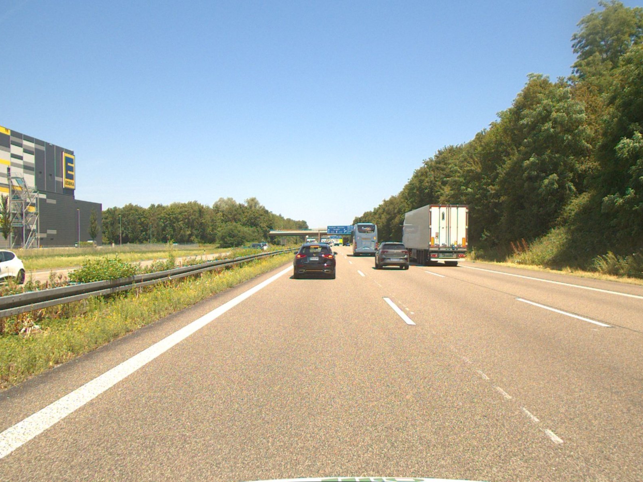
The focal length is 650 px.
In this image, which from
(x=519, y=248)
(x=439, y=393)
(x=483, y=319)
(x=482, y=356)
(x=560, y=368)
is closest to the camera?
(x=439, y=393)

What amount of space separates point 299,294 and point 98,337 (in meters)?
10.3

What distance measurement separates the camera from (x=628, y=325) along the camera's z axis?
12.3m

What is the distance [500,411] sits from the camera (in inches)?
236

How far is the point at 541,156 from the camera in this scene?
5215cm

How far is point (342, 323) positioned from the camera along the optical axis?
12.5m

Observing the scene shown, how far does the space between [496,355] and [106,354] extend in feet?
17.8

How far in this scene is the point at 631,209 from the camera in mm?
34390

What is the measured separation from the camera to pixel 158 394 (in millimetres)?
6615

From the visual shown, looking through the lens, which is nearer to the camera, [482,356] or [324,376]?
[324,376]

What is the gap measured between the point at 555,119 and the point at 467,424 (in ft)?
156

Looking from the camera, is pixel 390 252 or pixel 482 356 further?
pixel 390 252

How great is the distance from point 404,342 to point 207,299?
859 centimetres

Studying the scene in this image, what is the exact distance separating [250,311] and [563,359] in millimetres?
7655

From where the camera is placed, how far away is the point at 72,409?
19.8ft

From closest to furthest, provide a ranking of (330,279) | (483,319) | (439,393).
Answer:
(439,393), (483,319), (330,279)

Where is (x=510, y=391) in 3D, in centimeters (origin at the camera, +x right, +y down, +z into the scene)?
(199, 151, 679)

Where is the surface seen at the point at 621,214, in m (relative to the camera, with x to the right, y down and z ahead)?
(16.17, -1.35, 34.53)

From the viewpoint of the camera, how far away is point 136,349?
9415 millimetres

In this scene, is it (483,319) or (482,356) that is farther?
(483,319)

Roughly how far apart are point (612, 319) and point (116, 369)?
10003mm

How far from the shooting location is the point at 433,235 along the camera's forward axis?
4180cm

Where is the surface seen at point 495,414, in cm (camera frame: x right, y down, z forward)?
(159, 151, 590)
